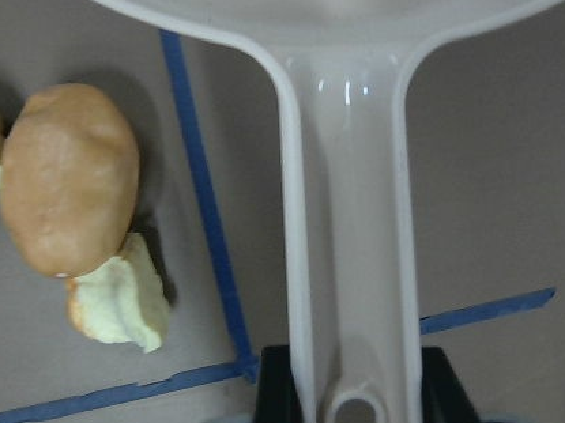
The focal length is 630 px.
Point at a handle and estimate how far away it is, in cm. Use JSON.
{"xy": [351, 290], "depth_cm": 15.0}
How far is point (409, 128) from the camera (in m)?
0.354
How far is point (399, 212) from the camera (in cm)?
15.0
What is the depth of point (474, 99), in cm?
35.6
